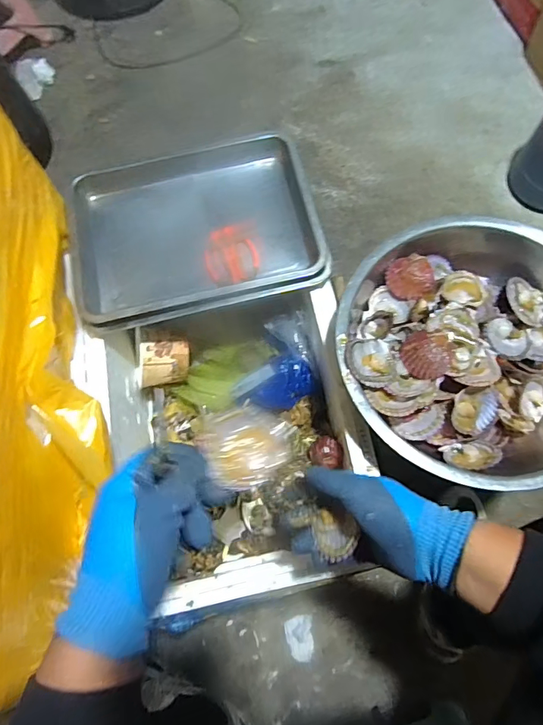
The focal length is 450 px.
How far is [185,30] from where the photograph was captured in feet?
4.307

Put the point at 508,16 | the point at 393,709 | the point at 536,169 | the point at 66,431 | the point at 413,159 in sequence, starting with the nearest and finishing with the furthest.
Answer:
the point at 66,431, the point at 393,709, the point at 536,169, the point at 413,159, the point at 508,16

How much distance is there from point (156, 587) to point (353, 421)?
370 mm

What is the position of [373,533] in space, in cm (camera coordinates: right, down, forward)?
(9.0, 15.0, 38.2)

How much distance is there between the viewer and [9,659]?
0.388 meters

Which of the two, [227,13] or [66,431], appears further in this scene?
[227,13]

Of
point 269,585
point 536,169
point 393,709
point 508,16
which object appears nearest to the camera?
point 269,585

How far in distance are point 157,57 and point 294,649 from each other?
1.491 metres

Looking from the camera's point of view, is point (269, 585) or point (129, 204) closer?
point (269, 585)

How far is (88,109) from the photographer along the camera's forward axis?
1.243 m

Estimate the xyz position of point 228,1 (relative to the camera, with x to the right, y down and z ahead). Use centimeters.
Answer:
(-12.6, -107.4, 138.1)

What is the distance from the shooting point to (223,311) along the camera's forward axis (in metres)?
0.796

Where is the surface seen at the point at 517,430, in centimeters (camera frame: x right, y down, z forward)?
(33.2, 9.3, 58.6)

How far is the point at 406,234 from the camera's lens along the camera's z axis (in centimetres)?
63.4

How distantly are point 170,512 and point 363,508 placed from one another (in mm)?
167

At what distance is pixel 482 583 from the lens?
33.7cm

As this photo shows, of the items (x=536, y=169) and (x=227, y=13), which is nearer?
(x=536, y=169)

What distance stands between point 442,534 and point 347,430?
27.2 cm

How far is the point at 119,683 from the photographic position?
11.94 inches

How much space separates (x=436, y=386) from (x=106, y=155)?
1.057 metres

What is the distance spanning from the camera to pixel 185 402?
858 millimetres

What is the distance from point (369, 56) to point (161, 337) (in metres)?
1.058

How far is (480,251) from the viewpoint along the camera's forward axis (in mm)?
756
